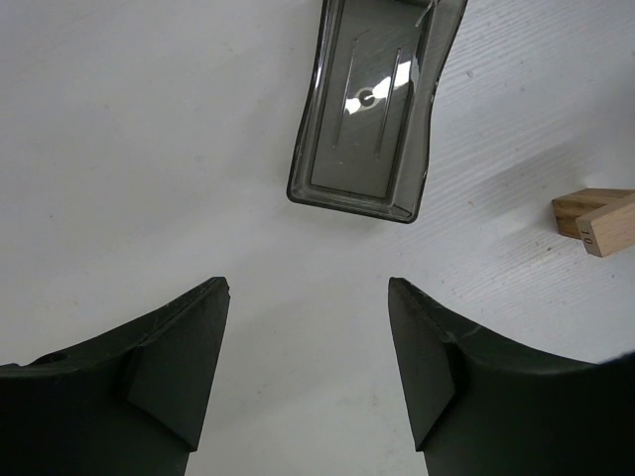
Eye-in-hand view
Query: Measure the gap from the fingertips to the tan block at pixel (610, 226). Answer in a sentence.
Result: The distance from the fingertips to the tan block at pixel (610, 226) is 19 cm.
